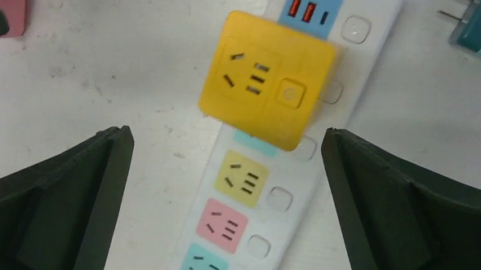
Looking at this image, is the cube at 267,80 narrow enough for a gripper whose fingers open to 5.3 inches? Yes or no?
Yes
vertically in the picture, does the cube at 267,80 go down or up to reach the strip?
Down
